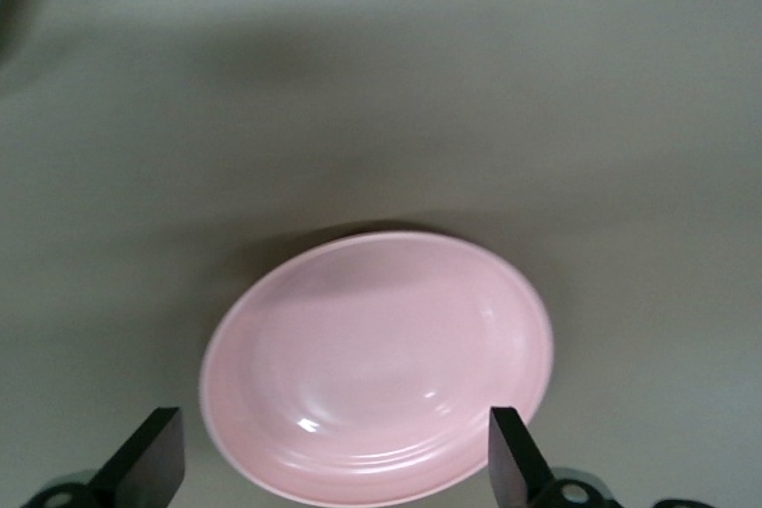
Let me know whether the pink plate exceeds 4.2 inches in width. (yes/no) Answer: Yes.
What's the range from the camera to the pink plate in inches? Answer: 12.3 inches.
